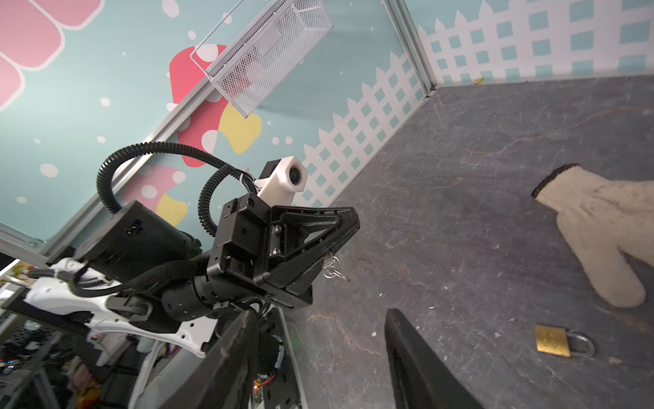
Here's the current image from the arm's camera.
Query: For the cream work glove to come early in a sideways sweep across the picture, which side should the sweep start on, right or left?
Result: right
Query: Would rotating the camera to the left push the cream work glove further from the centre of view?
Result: yes
